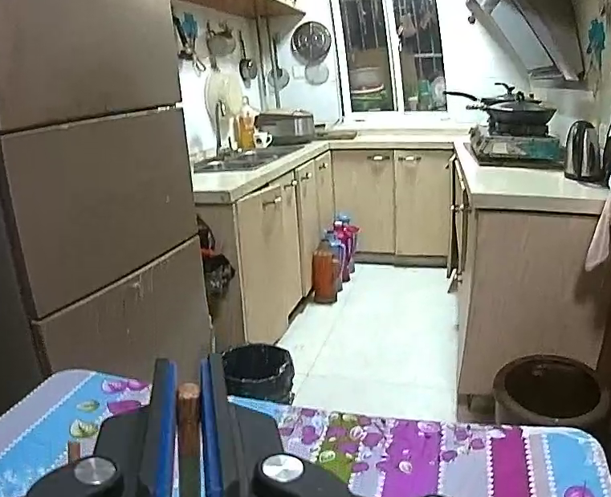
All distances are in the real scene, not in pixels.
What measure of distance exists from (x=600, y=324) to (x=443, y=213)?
1.56m

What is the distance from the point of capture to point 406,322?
7.993ft

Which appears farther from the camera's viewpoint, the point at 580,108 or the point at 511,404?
the point at 580,108

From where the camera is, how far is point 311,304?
2.67 meters

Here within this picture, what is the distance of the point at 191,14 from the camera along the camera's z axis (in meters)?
2.39

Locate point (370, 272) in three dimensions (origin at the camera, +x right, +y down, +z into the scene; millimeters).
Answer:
(413, 148, 3095)

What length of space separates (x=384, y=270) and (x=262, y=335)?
4.198 ft

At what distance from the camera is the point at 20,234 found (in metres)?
0.75

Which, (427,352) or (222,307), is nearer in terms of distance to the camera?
(222,307)

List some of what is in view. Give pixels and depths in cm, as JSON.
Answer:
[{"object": "floral-cloth worktop", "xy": [468, 465], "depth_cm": 49.0}]

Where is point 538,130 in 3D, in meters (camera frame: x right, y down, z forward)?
(1.014, -0.486, 1.893)

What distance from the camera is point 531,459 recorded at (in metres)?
0.48

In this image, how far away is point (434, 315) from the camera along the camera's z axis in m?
2.48

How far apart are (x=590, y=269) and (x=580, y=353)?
373 mm

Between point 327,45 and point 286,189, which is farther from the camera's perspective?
point 327,45

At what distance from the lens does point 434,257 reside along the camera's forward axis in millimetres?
3047

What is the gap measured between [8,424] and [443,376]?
173.5cm

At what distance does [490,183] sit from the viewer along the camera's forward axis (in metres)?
1.57
